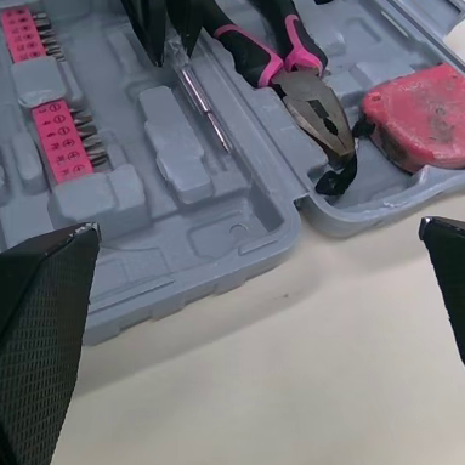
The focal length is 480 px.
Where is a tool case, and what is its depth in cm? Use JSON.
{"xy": [194, 216], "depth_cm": 19.3}
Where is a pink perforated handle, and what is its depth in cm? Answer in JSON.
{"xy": [64, 153], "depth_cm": 19.8}
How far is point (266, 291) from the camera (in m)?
0.185
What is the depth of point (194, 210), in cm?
19.4
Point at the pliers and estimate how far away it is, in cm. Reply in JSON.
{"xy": [294, 71], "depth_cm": 24.2}
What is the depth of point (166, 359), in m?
0.166
